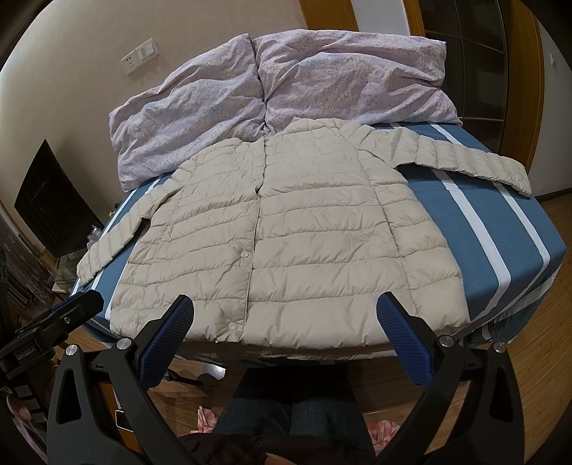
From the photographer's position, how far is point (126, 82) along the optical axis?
54.2 centimetres

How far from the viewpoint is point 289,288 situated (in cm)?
24.3

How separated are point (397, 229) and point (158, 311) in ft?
1.14

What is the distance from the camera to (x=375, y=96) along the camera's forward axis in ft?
1.51

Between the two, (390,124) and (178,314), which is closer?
(178,314)

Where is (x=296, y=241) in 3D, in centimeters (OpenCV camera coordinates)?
(1.4, 1.2, 28.4)

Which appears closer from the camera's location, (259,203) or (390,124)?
(259,203)

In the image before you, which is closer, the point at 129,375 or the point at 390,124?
the point at 129,375

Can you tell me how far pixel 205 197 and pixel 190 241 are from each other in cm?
11.4

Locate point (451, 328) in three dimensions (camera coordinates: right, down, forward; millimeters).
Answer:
(168, 97, 160)

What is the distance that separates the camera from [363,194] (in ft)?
1.02

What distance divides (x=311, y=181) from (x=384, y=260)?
179 mm

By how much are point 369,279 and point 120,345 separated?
227 mm

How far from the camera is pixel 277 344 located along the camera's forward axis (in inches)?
7.94

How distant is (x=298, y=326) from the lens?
0.21 m

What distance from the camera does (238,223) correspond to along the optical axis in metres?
0.33

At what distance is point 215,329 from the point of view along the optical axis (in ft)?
0.69
